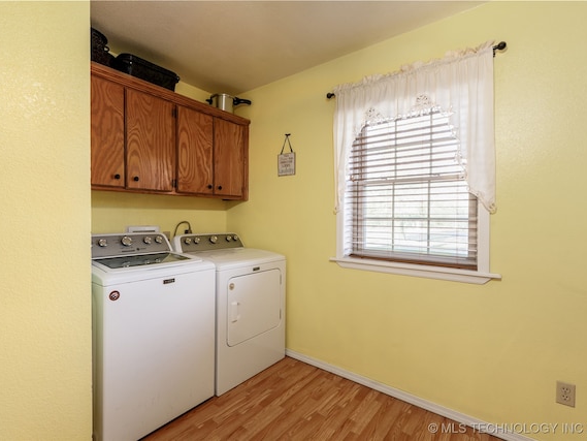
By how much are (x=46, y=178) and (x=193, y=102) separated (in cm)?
151

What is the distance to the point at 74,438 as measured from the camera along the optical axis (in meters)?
1.12

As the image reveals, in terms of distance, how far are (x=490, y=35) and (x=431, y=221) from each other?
1.11m

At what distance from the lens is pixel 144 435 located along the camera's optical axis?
63.4 inches

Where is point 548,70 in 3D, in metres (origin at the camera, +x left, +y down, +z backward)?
(-1.32, -0.77, -1.54)

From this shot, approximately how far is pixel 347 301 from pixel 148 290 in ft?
4.57

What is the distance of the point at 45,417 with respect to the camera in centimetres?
104

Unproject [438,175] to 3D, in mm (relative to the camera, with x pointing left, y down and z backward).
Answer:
(-921, -288, -1873)

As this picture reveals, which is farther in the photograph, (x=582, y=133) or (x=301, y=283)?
(x=301, y=283)

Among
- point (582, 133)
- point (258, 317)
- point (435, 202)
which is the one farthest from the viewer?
point (258, 317)

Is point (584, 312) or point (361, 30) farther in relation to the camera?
point (361, 30)

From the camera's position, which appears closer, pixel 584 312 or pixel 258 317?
pixel 584 312

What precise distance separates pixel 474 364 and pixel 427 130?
57.3 inches

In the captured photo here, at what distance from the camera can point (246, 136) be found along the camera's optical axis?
281cm

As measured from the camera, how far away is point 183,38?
197 cm

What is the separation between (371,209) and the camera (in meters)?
2.17

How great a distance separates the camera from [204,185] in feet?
8.00

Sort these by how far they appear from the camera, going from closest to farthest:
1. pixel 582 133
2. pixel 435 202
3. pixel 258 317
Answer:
1. pixel 582 133
2. pixel 435 202
3. pixel 258 317

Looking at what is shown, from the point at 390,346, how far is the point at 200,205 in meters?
2.05

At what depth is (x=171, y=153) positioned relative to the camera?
7.23ft

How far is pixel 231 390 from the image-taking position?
2.04 m

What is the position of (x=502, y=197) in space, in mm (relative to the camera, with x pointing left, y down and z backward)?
(-1172, -127, -1663)

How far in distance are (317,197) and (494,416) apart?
175 cm
